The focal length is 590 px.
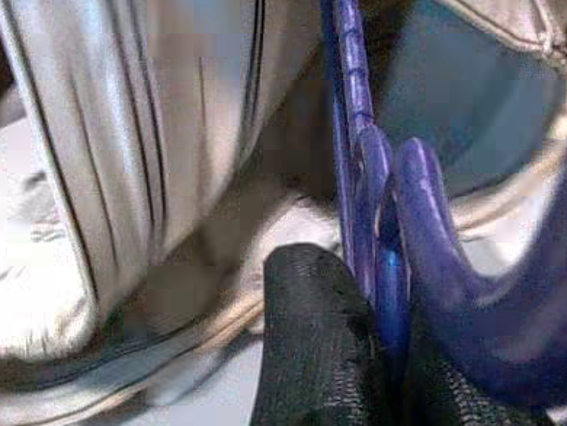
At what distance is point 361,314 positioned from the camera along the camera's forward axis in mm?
72

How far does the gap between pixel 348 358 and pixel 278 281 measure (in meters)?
0.020

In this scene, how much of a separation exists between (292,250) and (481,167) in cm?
17.9

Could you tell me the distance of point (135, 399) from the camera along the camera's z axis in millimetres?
269

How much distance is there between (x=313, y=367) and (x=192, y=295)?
215 mm

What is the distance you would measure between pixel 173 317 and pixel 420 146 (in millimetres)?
208

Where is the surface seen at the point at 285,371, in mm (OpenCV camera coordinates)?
(0, 17, 64)

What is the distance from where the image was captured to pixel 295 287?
0.077 meters

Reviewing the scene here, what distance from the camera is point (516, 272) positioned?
61mm

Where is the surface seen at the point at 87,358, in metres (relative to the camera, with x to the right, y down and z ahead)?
(-0.086, 0.065, 0.267)

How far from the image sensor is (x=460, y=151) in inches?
9.74

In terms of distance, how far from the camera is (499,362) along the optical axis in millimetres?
59

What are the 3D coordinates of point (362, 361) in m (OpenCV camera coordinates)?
(0.009, 0.017, 0.065)

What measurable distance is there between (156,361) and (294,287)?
202 mm

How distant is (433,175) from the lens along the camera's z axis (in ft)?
0.251

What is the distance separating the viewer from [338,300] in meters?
0.074

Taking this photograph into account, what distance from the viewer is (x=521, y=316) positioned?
0.058 metres
